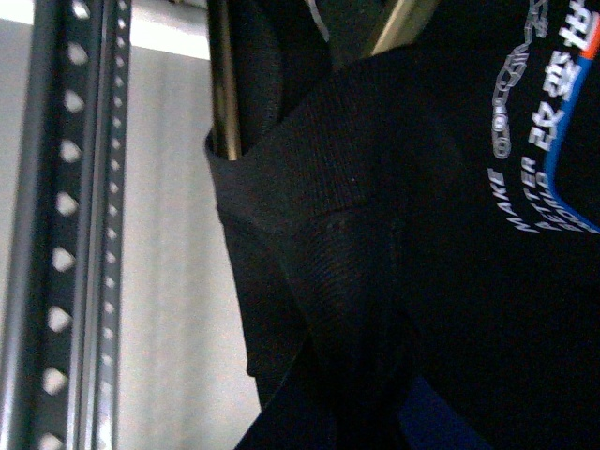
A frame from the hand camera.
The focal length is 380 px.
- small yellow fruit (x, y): not in view
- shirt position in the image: [375, 234]
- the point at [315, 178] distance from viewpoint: 3 in
